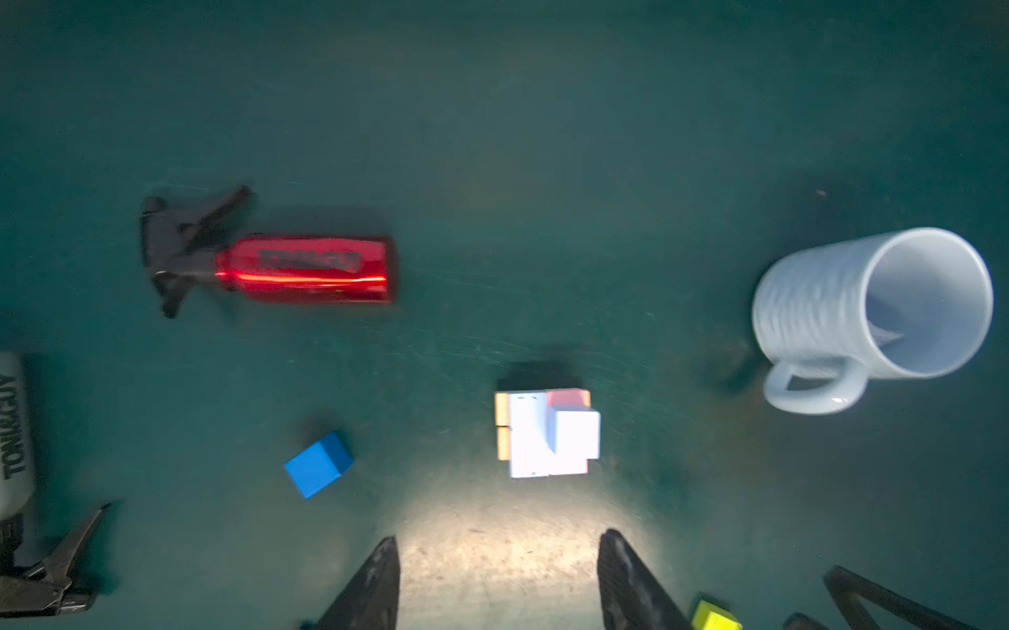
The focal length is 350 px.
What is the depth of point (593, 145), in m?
0.30
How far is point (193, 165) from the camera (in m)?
0.28
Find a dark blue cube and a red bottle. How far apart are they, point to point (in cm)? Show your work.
Dark blue cube: pixel (319, 464), depth ~ 25.9 cm
Red bottle: pixel (310, 269), depth ~ 24.1 cm
Difference in the image plane ~ 12.9 cm
Depth difference = 25.9 - 24.1 = 1.8 cm
Distance = sqrt(difference in the image plane**2 + depth difference**2) = sqrt(12.9**2 + 1.8**2) = 13.0 cm
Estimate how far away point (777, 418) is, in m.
0.31
